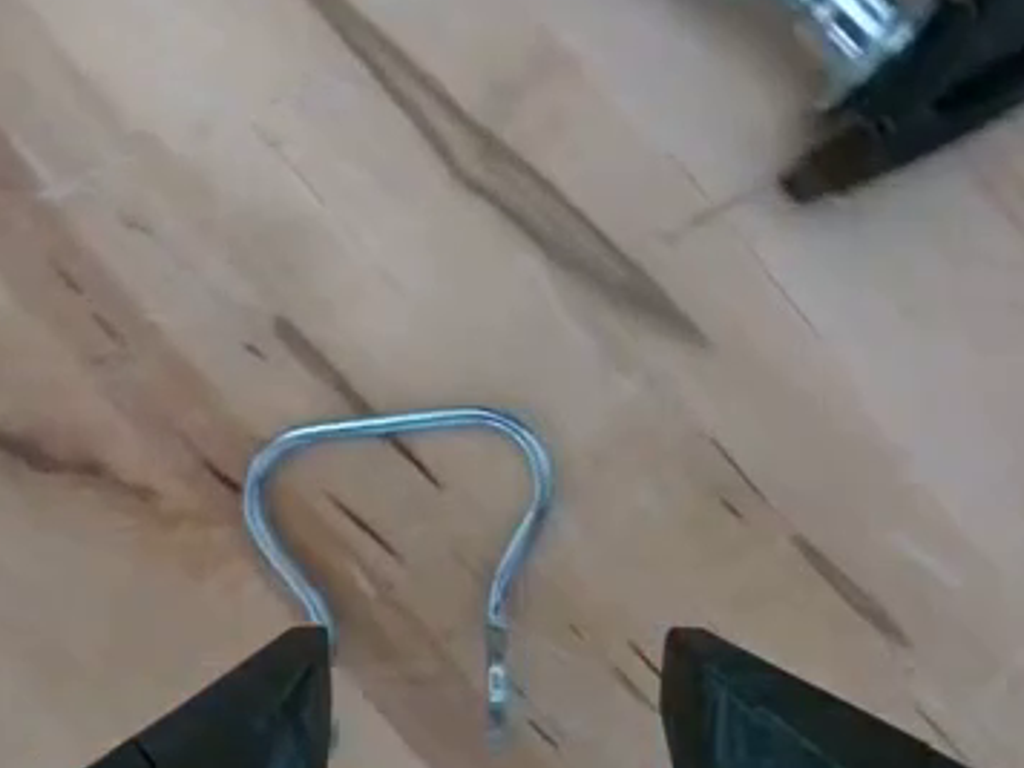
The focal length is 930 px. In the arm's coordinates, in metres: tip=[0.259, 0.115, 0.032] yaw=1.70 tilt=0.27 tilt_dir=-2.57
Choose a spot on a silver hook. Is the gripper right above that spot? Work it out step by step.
Silver hook: pixel (496, 421)
Going straight down, the gripper lands at: (509, 589)
Error right in the picture ≈ -0.003 m
Error up in the picture ≈ 0.027 m
Picture right, in the arm's axes = (cos(yaw), sin(yaw)) = (cos(1.70), sin(1.70)) = (-0.129, 0.992)
Picture up, in the arm's axes = (-sin(yaw), cos(yaw)) = (-0.992, -0.129)
Move = error right × picture right + error up × picture up = -0.003 × (-0.129, 0.992) + 0.027 × (-0.992, -0.129) = (-0.026, -0.006) m
Goal = tip + move = (0.259, 0.115) + (-0.026, -0.006) = (0.233, 0.109) m
Distance to move = √((-0.026)² + (-0.006)²) = 0.027 m
Lined up (within 0.02 m)? 0.027 ≥ 0.02, so no
